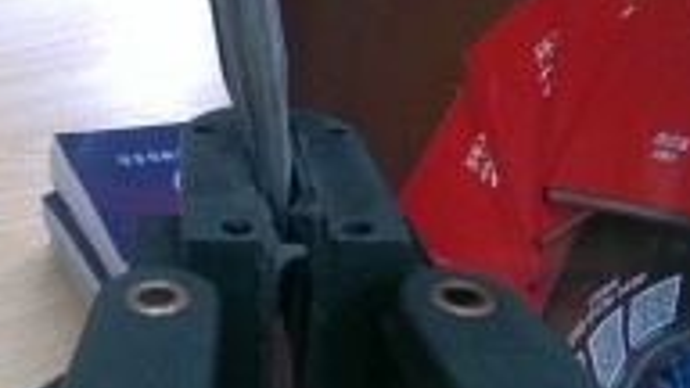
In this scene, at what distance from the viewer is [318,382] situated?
8.3 cm

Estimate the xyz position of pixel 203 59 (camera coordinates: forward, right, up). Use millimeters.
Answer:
(345, -64, 61)

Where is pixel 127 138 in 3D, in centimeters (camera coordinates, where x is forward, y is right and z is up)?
(23.3, -6.7, 1.7)

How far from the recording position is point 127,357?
0.198 feet

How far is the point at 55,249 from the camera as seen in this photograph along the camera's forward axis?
9.62 inches

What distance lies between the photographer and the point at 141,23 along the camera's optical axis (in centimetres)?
35.3

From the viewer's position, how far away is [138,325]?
0.064 meters

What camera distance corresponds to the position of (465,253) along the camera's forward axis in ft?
0.562

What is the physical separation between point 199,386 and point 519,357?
26mm

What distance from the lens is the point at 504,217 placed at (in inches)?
6.76

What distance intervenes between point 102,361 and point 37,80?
0.272 m

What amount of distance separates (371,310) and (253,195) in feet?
0.057

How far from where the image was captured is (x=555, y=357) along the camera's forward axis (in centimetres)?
6.8

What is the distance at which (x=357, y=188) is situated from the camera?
8.8 centimetres

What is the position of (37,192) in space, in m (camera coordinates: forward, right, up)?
(0.260, -0.107, 0.000)
